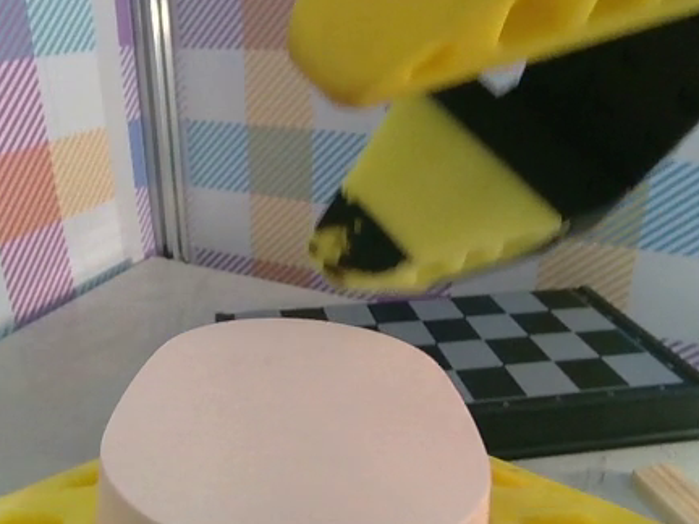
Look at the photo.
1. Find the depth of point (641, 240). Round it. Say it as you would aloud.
Sixty-three centimetres
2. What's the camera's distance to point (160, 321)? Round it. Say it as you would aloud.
Sixty-four centimetres
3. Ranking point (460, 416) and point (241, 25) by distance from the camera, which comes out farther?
Point (241, 25)
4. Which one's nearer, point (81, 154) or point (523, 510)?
Point (523, 510)
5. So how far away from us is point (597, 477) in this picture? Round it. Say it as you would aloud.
Forty-five centimetres
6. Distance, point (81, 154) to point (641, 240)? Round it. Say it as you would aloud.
Fifty-nine centimetres
